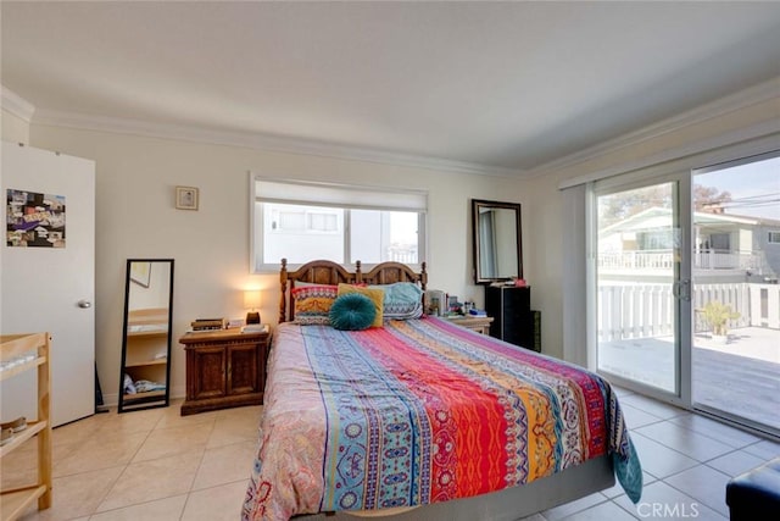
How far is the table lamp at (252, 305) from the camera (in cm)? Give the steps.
Opposite edges: (252, 289), (252, 325)
Physical size ≈ 33.8 cm
Size in the image = 325 - 289 = 36 px
Focal length ≈ 330 px
Distance from the camera = focal length · physical size / size in the image = 330 · 33.8 / 36 = 309.8 cm
